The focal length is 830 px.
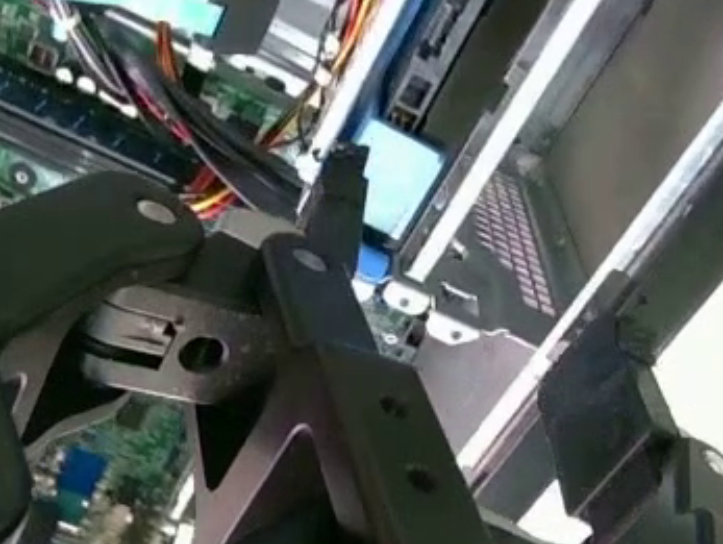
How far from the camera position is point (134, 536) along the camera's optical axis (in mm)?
434

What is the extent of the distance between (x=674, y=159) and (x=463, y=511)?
7.67 inches

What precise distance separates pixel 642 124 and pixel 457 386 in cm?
12.6

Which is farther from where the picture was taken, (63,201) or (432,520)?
(63,201)

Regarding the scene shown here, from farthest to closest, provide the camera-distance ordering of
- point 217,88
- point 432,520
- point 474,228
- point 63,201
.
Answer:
point 217,88 > point 474,228 > point 63,201 > point 432,520

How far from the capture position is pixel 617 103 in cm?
30.9

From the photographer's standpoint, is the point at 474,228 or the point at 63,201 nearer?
the point at 63,201

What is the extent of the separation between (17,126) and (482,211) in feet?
0.610

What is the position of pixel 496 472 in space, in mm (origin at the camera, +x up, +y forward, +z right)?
(-59, 237, 40)

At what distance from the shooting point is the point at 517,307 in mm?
249

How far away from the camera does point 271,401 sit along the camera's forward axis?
0.316 feet

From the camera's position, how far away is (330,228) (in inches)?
5.16

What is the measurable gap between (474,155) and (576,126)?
14.8cm

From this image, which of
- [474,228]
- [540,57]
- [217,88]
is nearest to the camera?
[540,57]

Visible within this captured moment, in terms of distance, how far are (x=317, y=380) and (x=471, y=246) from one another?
0.619 feet

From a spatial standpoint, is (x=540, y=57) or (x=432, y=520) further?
(x=540, y=57)

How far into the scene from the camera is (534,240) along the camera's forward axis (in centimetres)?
30.7

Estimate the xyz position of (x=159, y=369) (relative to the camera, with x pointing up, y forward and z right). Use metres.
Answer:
(-0.012, 0.103, -0.025)

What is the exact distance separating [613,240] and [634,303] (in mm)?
58

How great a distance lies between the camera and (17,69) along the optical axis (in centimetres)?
34.0

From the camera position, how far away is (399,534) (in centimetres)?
7.0

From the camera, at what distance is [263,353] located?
4.13 inches

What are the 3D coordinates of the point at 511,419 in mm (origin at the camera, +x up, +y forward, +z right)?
(-43, 235, 43)
